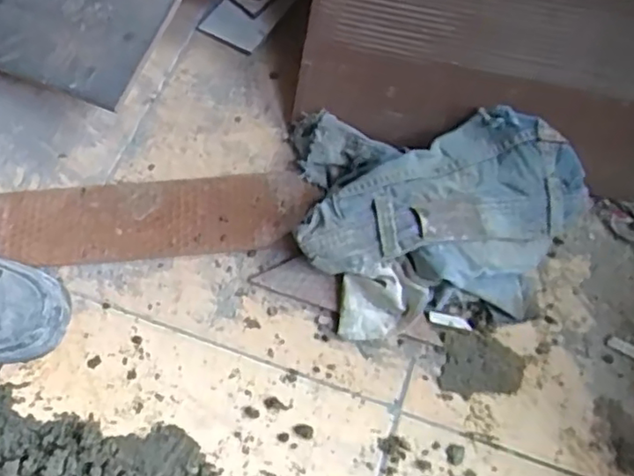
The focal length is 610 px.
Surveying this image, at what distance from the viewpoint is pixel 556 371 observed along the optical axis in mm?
626

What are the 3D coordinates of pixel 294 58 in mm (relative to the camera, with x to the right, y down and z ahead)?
(-29, -229, 780)

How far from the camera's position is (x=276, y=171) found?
72.1 centimetres

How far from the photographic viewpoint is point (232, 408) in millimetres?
611

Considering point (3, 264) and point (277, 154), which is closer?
point (3, 264)

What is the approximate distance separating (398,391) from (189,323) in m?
0.23

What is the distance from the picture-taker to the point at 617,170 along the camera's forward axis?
69.1 centimetres

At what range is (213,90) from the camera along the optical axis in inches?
30.66

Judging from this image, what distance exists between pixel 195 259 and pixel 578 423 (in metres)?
0.43

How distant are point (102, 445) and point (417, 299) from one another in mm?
340

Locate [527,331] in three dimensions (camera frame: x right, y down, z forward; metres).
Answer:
(0.221, 0.099, 0.642)

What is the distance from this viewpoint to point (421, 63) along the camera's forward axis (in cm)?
69.1

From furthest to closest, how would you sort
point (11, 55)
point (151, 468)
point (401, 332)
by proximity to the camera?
point (11, 55), point (401, 332), point (151, 468)

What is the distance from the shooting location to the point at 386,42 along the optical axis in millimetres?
694

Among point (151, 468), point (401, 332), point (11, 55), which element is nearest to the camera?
point (151, 468)

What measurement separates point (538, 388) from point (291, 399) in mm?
251

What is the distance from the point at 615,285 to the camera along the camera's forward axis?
2.166ft

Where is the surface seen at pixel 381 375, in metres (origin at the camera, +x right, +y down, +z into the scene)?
(0.066, 0.140, 0.623)

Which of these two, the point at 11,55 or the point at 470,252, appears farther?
the point at 11,55

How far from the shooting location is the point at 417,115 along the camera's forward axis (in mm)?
708

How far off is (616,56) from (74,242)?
2.036 feet

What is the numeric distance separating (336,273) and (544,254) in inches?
9.08

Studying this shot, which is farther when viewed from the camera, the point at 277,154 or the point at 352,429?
the point at 277,154
